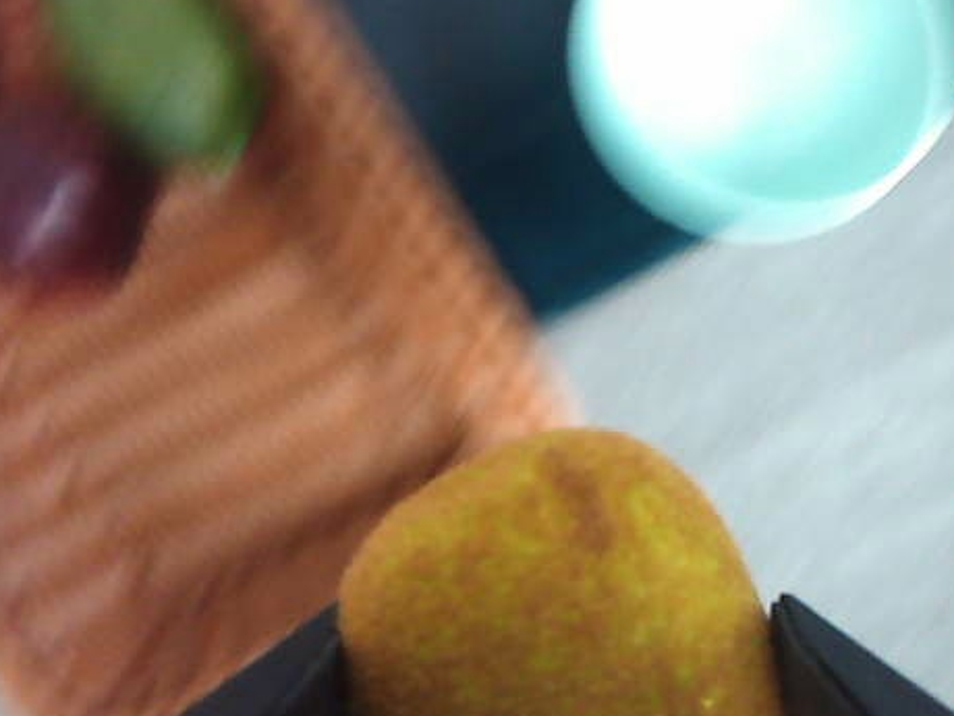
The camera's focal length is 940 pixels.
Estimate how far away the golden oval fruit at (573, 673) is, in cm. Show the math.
Actual size ≈ 4.9 cm
Opposite edges: (354, 699), (770, 650)
Size in the image = √((770 - 354)² + (699 - 650)²) = 419 px
Depth = focal length · actual size / size in the image = 940 · 4.9 / 419 = 11.0 cm
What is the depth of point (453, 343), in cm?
29.5
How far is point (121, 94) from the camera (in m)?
0.289
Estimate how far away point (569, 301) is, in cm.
35.8
